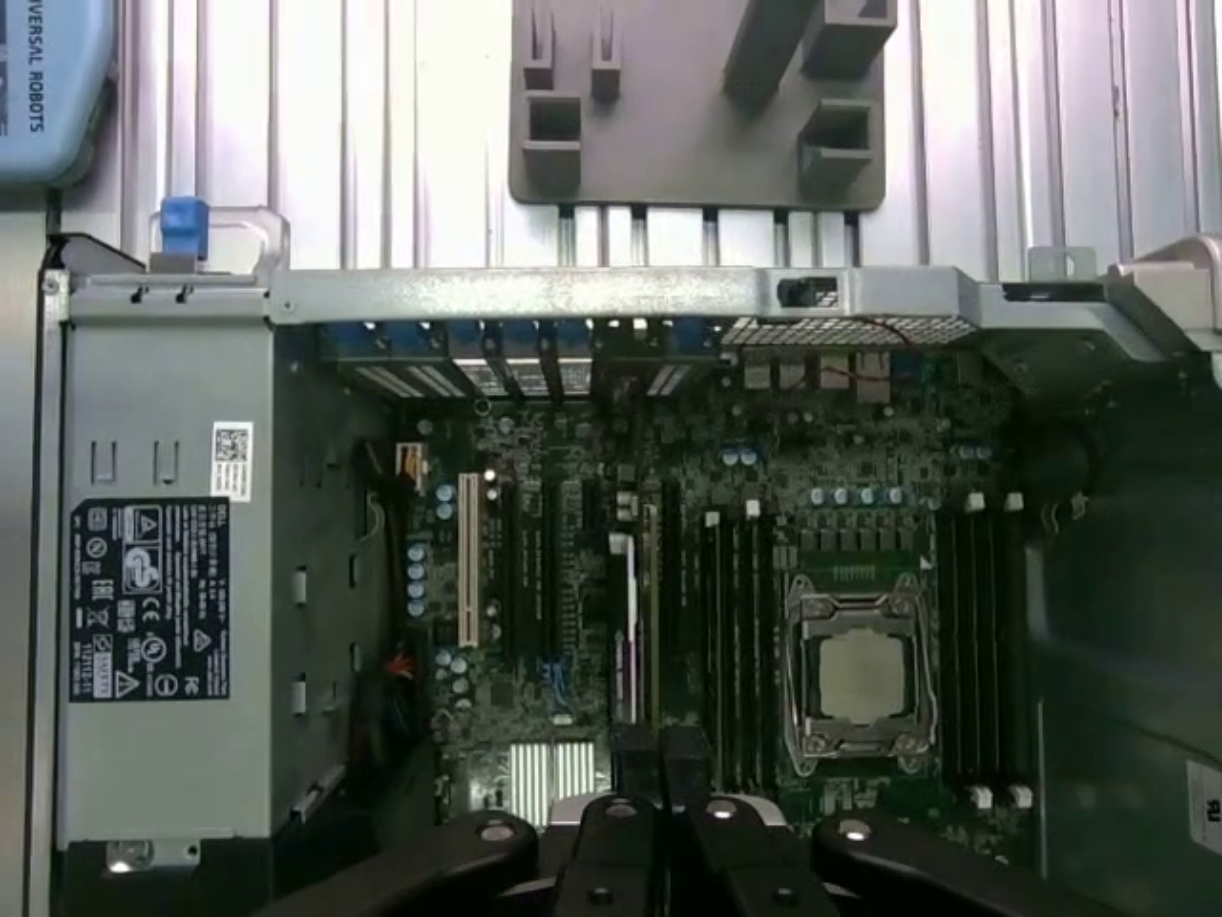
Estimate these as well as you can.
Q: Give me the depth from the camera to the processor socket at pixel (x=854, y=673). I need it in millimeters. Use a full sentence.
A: From where the picture was taken, the processor socket at pixel (x=854, y=673) is about 381 mm away.
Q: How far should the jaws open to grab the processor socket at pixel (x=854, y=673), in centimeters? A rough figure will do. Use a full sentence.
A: A gripper closing on the processor socket at pixel (x=854, y=673) needs an opening of about 8 cm.
